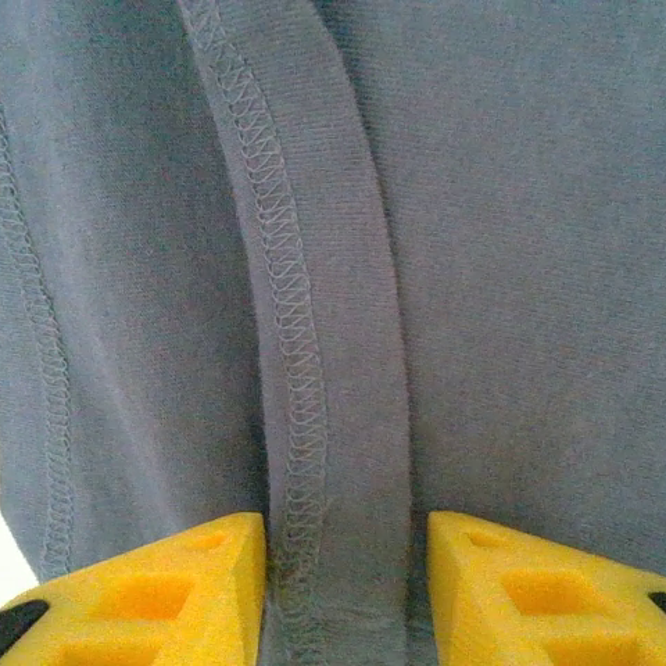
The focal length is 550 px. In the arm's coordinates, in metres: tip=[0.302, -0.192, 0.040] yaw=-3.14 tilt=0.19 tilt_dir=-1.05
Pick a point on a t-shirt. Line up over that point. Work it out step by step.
T-shirt: at (570, 276)
Spot straight below the gripper: (344, 541)
Offset right in the image ≈ 0.034 m
Offset up in the image ≈ 0.045 m
Image right, in the arm's axes = (cos(yaw), sin(yaw)) = (cos(-3.14), sin(-3.14)) = (-1.000, -0.002)
Image up, in the arm's axes = (-sin(yaw), cos(yaw)) = (0.002, -1.000)
Move = offset right * image right + offset up * image up = 0.034 * (-1.000, -0.002) + 0.045 * (0.002, -1.000) = (-0.034, -0.045) m
Target = tip + move = (0.302, -0.192) + (-0.034, -0.045) = (0.268, -0.237) m
Length of the move = sqrt((-0.034)^2 + (-0.045)^2) = 0.056 m
Lined up to begin with (within 0.02 m)? 0.056 >= 0.02, so no
